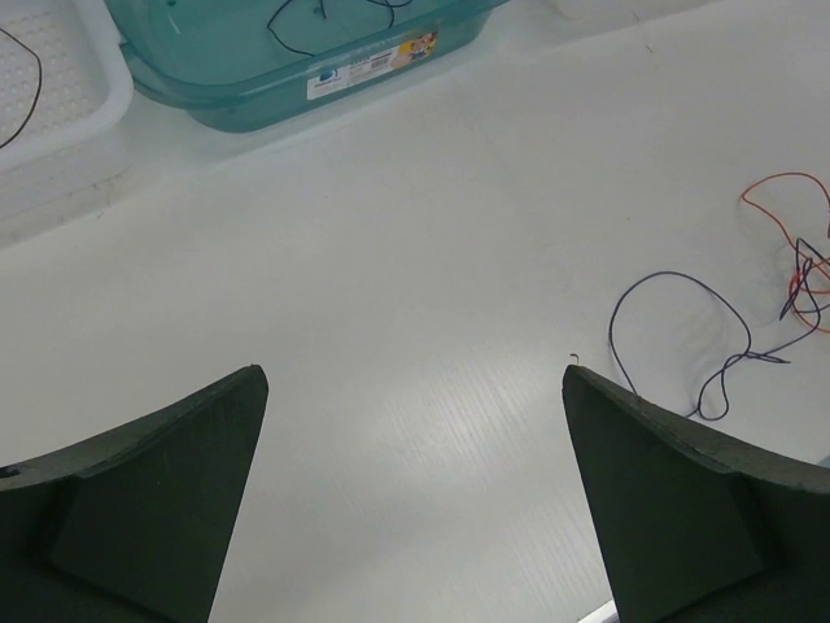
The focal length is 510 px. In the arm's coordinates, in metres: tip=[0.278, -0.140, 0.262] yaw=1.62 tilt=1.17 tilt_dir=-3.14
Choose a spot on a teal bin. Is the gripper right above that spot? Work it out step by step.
Teal bin: at (247, 65)
Going straight down, the gripper lands at: (385, 434)
Gap right in the picture ≈ -0.132 m
Gap up in the picture ≈ 0.327 m
Picture right, in the arm's axes = (cos(yaw), sin(yaw)) = (cos(1.62), sin(1.62)) = (-0.049, 0.999)
Picture up, in the arm's axes = (-sin(yaw), cos(yaw)) = (-0.999, -0.049)
Move = gap right × picture right + gap up × picture up = -0.132 × (-0.049, 0.999) + 0.327 × (-0.999, -0.049) = (-0.320, -0.148) m
New position = tip + move = (0.278, -0.140) + (-0.320, -0.148) = (-0.042, -0.288) m
Distance to move = √((-0.320)² + (-0.148)²) = 0.353 m
Lined up (within 0.02 m)? 0.353 ≥ 0.02, so no
